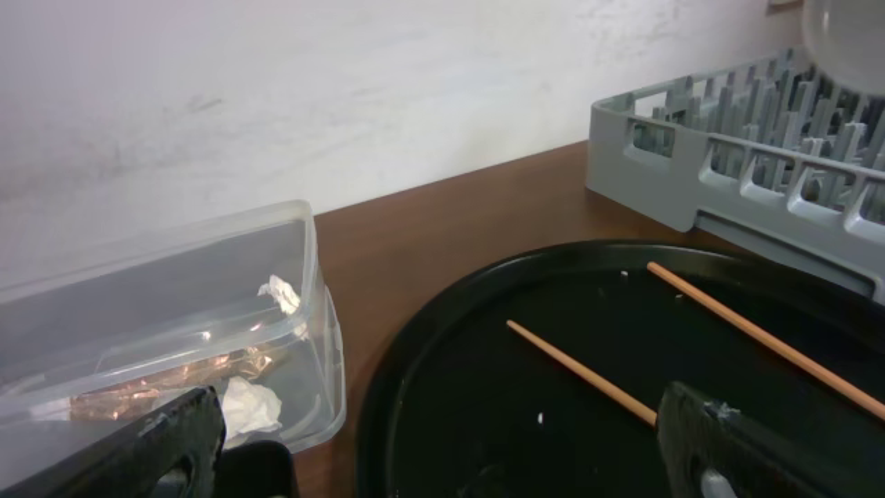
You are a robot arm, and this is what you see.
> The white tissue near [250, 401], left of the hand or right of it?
Left, no doubt.
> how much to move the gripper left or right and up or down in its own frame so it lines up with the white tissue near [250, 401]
It's 12.4 cm to the left and 14.3 cm down.
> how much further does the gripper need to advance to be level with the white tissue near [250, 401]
Roughly 14.5 cm.
